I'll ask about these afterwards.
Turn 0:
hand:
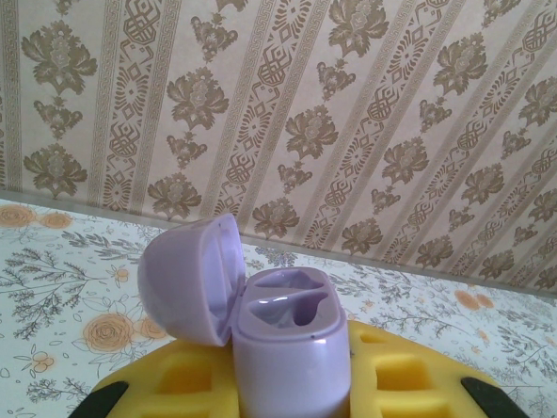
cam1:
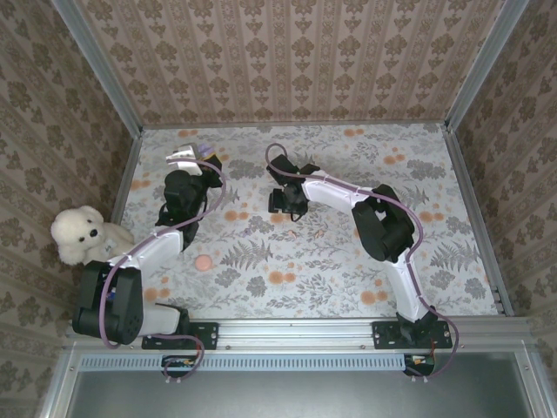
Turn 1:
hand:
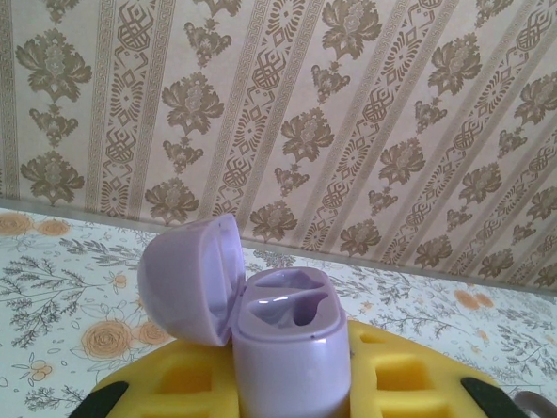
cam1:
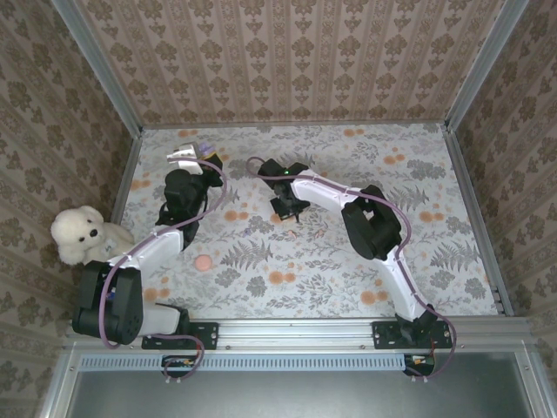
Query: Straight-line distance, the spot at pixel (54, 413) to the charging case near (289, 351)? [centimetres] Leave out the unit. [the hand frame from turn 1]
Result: 29.7
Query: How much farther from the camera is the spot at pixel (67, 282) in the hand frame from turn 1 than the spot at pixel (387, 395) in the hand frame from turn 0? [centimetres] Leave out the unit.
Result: 30.2
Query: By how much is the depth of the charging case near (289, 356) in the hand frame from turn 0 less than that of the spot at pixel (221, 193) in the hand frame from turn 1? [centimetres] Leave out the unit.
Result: 43.2
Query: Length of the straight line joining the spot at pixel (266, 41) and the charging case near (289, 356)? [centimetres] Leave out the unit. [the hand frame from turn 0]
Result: 38.9
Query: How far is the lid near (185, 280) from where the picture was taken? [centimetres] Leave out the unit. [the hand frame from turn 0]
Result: 6.4
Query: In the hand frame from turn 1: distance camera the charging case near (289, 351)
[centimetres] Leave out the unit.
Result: 5.7
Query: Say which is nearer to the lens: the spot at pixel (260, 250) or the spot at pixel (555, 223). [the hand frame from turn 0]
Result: spot at pixel (260, 250)
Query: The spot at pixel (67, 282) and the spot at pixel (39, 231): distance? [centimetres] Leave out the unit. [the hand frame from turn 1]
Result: 8.1
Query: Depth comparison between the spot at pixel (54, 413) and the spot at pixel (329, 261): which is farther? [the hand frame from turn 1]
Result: spot at pixel (329, 261)
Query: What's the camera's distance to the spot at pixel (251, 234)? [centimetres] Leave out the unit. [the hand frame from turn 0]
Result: 53.8
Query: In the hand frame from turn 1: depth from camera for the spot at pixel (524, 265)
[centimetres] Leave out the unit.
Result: 65.9
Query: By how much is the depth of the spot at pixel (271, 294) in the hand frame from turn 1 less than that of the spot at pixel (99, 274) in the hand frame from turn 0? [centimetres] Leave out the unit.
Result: 29.9
